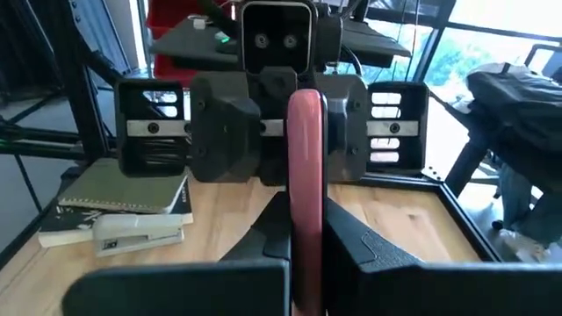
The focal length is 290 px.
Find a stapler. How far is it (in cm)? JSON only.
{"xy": [127, 233], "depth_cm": 40.8}
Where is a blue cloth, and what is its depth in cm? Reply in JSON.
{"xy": [537, 223], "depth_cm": 148.3}
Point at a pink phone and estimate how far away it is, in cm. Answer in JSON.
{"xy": [305, 112], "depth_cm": 7.6}
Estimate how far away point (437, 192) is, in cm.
62.9
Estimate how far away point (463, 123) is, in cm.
116.2
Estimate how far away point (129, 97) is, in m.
0.16
